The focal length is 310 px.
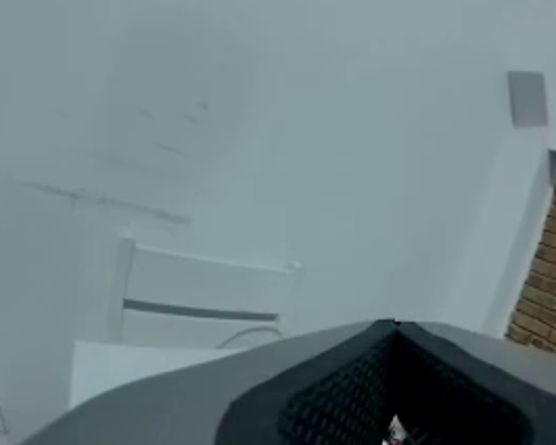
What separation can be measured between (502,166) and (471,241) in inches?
12.06

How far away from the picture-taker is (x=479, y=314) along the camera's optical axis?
945mm

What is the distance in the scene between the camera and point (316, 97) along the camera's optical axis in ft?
2.00

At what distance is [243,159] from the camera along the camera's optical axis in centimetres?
60.3

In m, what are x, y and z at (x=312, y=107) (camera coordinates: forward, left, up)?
(0.614, -0.062, 0.231)

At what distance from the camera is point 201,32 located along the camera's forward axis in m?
0.50

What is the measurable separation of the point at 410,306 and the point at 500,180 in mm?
555

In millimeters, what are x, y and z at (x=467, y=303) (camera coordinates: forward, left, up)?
(990, -650, -319)

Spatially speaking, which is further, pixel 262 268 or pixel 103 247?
pixel 262 268

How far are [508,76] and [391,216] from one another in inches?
26.91

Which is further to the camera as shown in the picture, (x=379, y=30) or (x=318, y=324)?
(x=318, y=324)

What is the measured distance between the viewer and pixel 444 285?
99.8 centimetres

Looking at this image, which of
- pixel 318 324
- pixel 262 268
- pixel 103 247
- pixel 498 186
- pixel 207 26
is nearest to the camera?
pixel 207 26

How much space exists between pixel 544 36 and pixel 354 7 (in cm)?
78.5

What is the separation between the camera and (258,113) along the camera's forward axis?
0.58 m

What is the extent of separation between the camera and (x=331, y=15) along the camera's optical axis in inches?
21.79

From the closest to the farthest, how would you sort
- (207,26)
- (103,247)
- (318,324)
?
(207,26), (103,247), (318,324)

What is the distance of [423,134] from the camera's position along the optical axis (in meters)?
0.75

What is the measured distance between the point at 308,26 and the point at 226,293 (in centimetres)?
54.6

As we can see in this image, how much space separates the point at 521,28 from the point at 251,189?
110.6 centimetres

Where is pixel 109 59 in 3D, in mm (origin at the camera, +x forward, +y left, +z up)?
(466, 280, 240)

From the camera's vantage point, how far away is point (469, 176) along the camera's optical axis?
879 mm

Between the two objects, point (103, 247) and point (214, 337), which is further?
point (214, 337)
